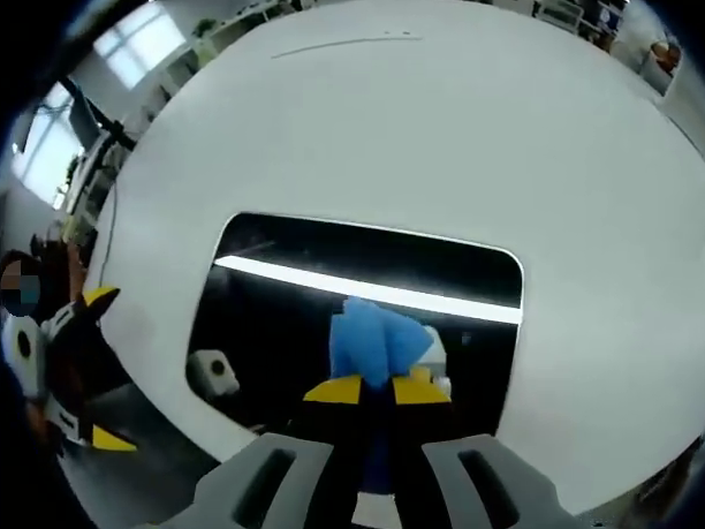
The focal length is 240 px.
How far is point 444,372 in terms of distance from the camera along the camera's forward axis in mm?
118

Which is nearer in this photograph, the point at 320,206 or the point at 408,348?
the point at 408,348

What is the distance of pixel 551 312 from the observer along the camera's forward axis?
0.12 meters

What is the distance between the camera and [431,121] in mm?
192

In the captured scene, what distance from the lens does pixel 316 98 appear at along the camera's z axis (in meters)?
0.24

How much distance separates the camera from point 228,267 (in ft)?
0.60

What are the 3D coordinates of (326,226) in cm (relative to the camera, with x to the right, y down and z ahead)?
(-1.9, -2.7, 17.2)

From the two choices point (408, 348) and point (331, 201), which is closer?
point (408, 348)

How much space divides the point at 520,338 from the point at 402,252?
0.318ft

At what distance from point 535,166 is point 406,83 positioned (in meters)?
0.17

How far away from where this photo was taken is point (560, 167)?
0.15 meters

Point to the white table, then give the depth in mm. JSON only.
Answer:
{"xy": [444, 136], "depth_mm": 183}

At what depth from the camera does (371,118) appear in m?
0.21

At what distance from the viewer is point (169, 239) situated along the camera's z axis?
224 millimetres

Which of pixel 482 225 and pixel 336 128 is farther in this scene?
pixel 336 128

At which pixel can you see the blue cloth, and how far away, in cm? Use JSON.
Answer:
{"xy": [374, 341], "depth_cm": 10.7}

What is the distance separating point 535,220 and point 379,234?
121 millimetres

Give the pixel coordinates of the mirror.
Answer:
[328, 297]

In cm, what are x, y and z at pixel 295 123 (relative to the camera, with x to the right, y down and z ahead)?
(-6.5, -15.5, 23.1)

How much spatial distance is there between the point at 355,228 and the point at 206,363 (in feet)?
0.53
